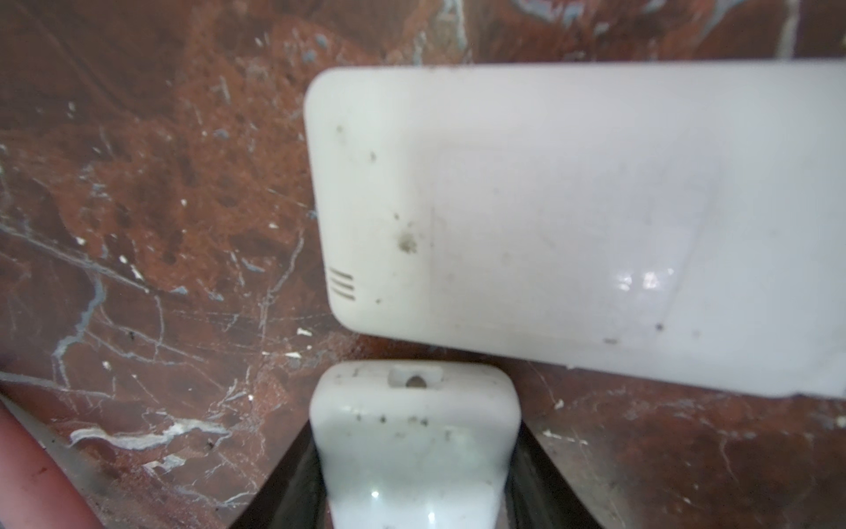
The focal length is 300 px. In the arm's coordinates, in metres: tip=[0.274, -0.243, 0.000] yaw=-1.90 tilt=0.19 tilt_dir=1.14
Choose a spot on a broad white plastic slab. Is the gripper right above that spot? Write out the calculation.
Broad white plastic slab: pixel (421, 425)
Going straight down, the gripper lands at: (419, 435)
Error right in the picture: about 0.003 m
Error up in the picture: about 0.021 m
Picture right, in the arm's axes = (cos(yaw), sin(yaw)) = (cos(-1.90), sin(-1.90)) = (-0.323, -0.946)
Picture up, in the arm's axes = (-sin(yaw), cos(yaw)) = (0.946, -0.323)
Move = error right * picture right + error up * picture up = 0.003 * (-0.323, -0.946) + 0.021 * (0.946, -0.323) = (0.019, -0.010) m
Target = tip + move = (0.274, -0.243) + (0.019, -0.010) = (0.293, -0.253) m
Distance to move = sqrt(0.019^2 + (-0.010)^2) = 0.021 m
Lined up (within 0.02 m)? 0.021 >= 0.02, so no
